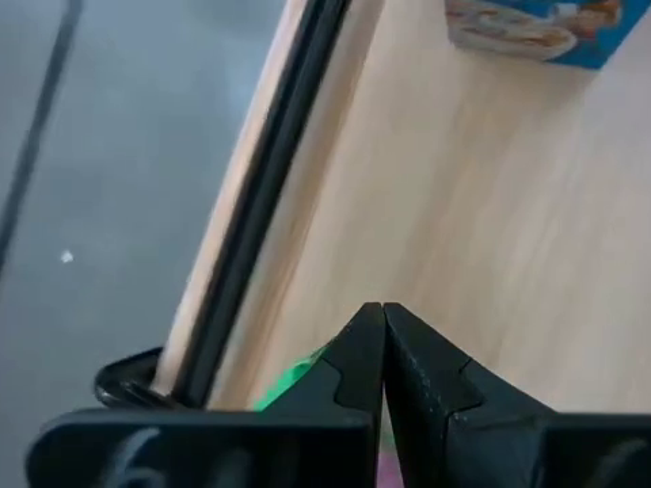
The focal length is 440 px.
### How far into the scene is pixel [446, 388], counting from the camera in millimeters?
63

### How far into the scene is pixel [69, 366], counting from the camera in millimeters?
1457

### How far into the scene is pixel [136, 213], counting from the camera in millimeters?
1392

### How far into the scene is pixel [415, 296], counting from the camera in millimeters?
214

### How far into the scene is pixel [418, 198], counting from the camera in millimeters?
215

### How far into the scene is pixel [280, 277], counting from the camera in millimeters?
283

